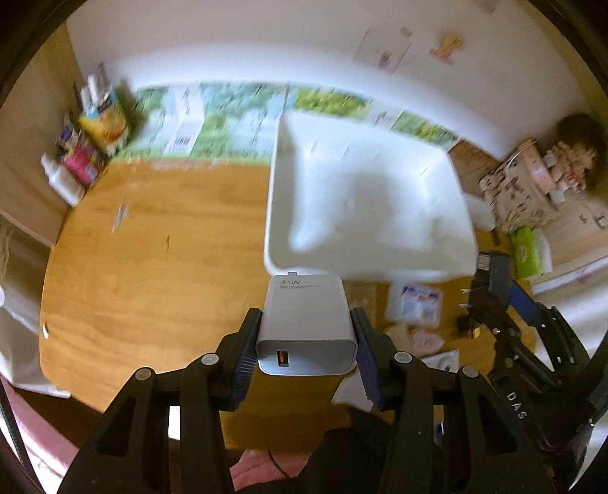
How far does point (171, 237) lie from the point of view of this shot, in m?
About 0.300 m
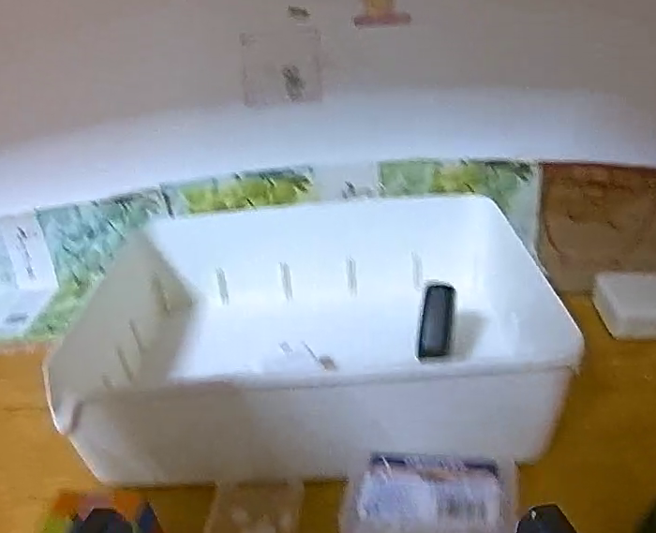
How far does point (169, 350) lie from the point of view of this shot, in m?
About 0.462 m
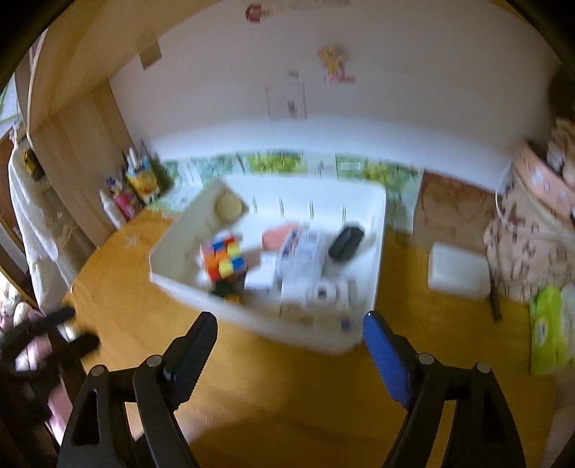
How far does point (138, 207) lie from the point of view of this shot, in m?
About 0.553 m
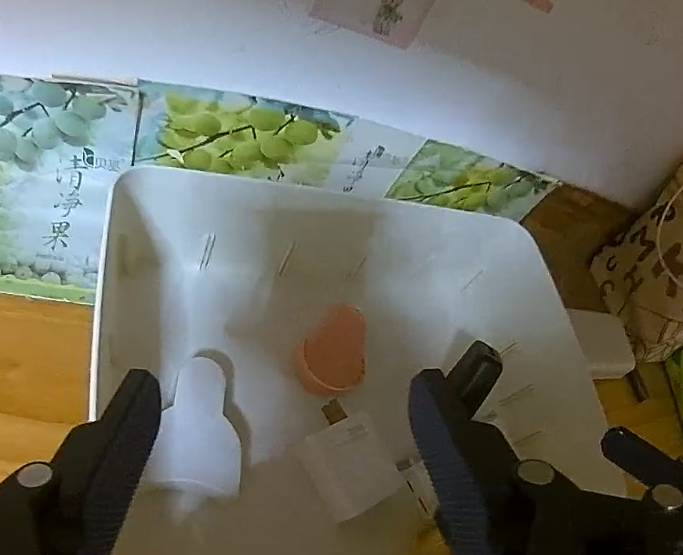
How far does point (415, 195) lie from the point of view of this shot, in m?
About 0.410 m
